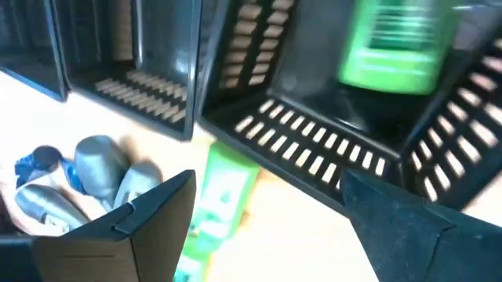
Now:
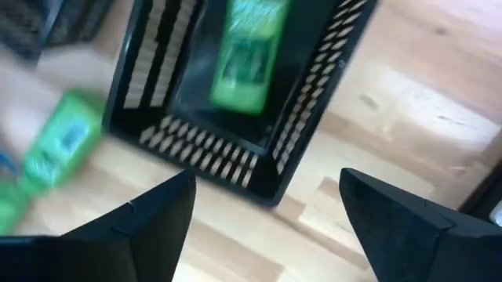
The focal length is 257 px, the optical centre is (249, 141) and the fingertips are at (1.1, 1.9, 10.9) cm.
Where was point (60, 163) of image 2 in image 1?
[226, 220]
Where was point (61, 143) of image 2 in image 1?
[221, 200]
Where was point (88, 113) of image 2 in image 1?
[237, 165]
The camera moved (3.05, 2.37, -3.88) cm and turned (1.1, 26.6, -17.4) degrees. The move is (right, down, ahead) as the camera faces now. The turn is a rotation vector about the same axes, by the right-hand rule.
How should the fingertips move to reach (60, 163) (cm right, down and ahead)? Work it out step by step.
Match in image 1: (226, 220)
Lens distortion: small
Without the rotation = (226, 220) rotated by (-1.1, -26.6, 17.4) degrees = (61, 208)
Parallax in y = 208 - 163 = 45 px
Pixels from centre = 208 - 141 = 67 px
Depth = (focal length * move down - pixels from centre * move ahead) / parallax = (257 * 2.37 - 67 * (-3.88)) / 45 = (609.09 - (-259.96)) / 45 = 869.05 / 45 = 19.3 cm
Right of the camera ≈ -14.4 cm
Down from the camera ≈ 1.7 cm
Offset = (right, down, depth) - fingertips = (-14.4, 1.7, 19.3) - (1.1, 1.9, 10.9) = (-15.5, -0.2, 8.4) cm
Is that point where the fingertips would close? no
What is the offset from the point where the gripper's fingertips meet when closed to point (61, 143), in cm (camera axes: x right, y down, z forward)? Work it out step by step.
Match in image 1: (221, 200)
Lens distortion: small
Without the rotation = (221, 200) rotated by (-1.1, -26.6, 17.4) degrees = (62, 184)
Parallax in y = 184 - 143 = 41 px
Pixels from centre = 184 - 141 = 43 px
Depth = (focal length * move down - pixels from centre * move ahead) / parallax = (257 * 2.37 - 43 * (-3.88)) / 41 = (609.09 - (-166.84)) / 41 = 775.93 / 41 = 18.9 cm
Right of the camera ≈ -14.0 cm
Down from the camera ≈ 0.2 cm
Offset = (right, down, depth) - fingertips = (-14.0, 0.2, 18.9) - (1.1, 1.9, 10.9) = (-15.1, -1.7, 8.0) cm
Is that point where the fingertips would close? no
